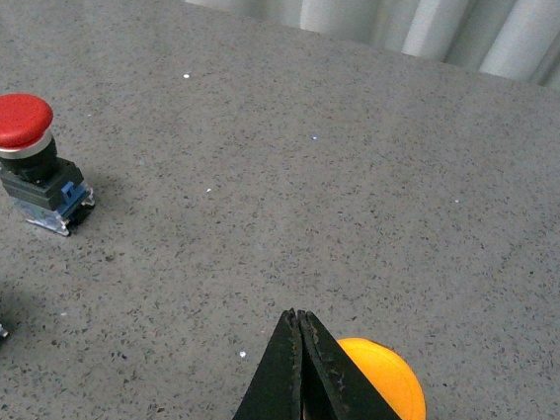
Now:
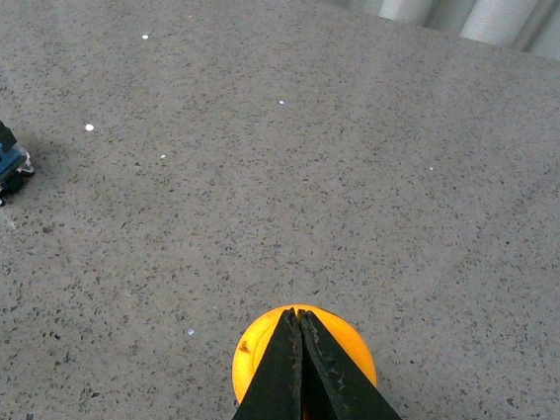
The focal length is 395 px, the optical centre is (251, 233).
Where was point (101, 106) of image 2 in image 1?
[150, 142]
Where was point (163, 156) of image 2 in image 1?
[209, 190]
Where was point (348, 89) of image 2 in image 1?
[376, 124]
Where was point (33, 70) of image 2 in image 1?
[88, 109]
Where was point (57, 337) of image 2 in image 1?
[124, 357]
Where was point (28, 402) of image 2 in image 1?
[102, 415]
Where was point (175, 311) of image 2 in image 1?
[227, 335]
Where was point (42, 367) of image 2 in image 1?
[113, 384]
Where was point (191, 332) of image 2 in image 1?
[242, 354]
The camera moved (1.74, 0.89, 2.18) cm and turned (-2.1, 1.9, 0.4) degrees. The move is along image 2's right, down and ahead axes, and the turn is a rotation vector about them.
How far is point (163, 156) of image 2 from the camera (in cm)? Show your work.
Match in image 1: (209, 190)
Lens distortion: small
Corrected for the turn = (209, 190) rotated by (2.1, -1.9, -0.4) degrees = (195, 175)
Parallax in x = 195 - 163 = 32 px
Pixels from centre = 195 - 251 = -56 px
Depth = (focal length * move right - pixels from centre * move ahead) / parallax = (395 * 1.74 - (-56) * 2.18) / 32 = (687.3 - (-122.08)) / 32 = 809.38 / 32 = 25.3 cm
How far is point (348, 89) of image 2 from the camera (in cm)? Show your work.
Match in image 1: (376, 124)
Lens distortion: small
Corrected for the turn = (376, 124) rotated by (2.1, -1.9, -0.4) degrees = (362, 109)
Parallax in y = 109 - 89 = 20 px
Pixels from centre = 109 - 233 = -124 px
Depth = (focal length * move down - pixels from centre * move ahead) / parallax = (395 * 0.89 - (-124) * 2.18) / 20 = (351.55 - (-270.32)) / 20 = 621.87 / 20 = 31.1 cm
